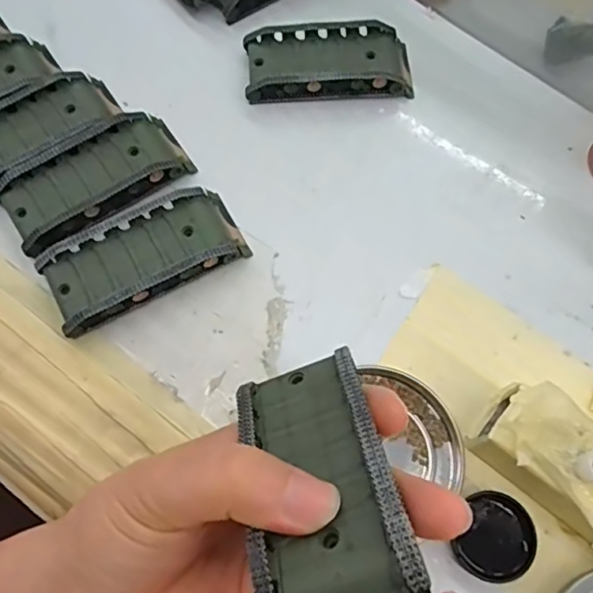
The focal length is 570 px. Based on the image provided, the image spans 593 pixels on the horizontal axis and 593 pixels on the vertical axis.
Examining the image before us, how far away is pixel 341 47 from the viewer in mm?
340

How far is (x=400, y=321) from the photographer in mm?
290

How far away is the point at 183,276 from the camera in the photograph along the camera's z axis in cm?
28.3

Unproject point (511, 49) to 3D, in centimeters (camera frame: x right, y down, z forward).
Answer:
(13.4, -15.4, 35.8)

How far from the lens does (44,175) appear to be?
0.304 meters

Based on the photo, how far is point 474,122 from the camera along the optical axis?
338mm

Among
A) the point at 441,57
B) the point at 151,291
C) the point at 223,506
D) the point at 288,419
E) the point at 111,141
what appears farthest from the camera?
the point at 441,57

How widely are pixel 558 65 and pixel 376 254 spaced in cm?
16.9

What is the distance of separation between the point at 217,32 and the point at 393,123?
0.125 m

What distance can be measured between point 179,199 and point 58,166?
70 millimetres

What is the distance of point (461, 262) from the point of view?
0.303 metres

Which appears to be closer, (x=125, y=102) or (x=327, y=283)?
(x=327, y=283)

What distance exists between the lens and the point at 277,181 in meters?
0.321

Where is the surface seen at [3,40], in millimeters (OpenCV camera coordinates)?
(-170, -148, 332)

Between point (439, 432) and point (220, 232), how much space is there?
0.146 m

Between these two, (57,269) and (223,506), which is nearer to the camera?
(223,506)

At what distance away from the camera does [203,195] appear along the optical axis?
11.94 inches

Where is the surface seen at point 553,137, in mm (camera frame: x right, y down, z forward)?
(149, -92, 333)

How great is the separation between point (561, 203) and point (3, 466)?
0.313 metres

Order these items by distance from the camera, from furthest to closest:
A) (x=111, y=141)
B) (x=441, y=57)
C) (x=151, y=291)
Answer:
(x=441, y=57)
(x=111, y=141)
(x=151, y=291)

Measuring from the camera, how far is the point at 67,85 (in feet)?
1.064

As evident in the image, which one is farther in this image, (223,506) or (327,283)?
(327,283)
